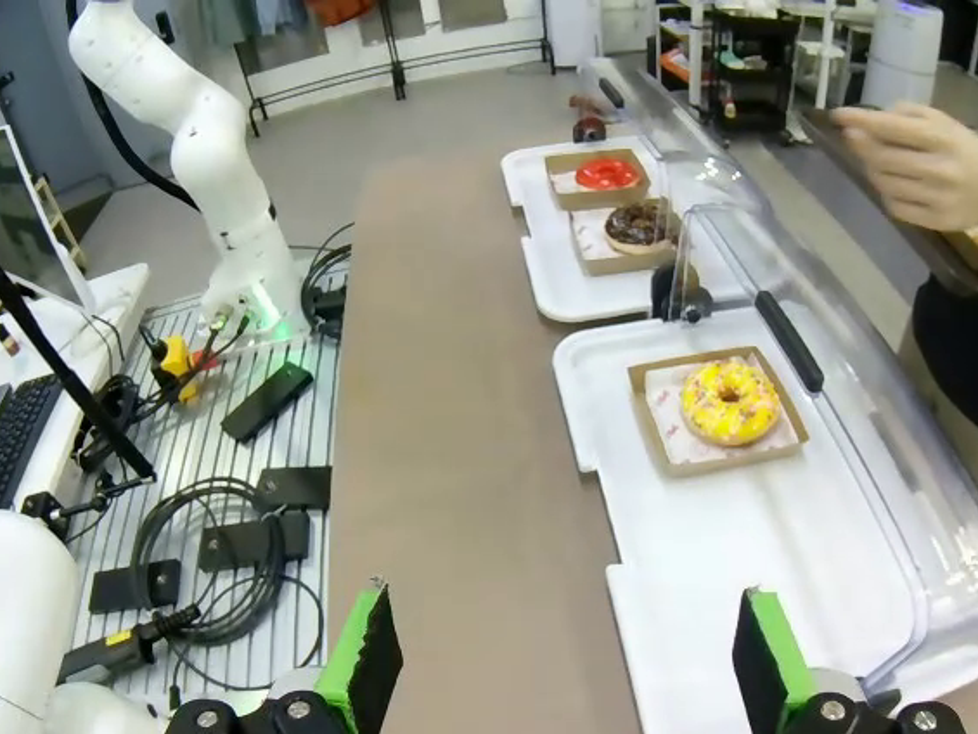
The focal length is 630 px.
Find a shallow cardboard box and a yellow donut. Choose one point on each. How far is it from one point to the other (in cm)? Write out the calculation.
Shallow cardboard box: pixel (691, 468), depth ≈ 55.6 cm
Yellow donut: pixel (729, 399), depth ≈ 59.8 cm
Offset in the image plane ≈ 8.2 cm
Depth offset = 59.8 - 55.6 = 4.2 cm
Straight-line distance = √(offset in the image plane² + depth offset²) = √(8.2² + 4.2²) = 9.2 cm
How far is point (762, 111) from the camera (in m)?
2.79
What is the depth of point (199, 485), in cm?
79.9
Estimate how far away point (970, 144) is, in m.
0.29
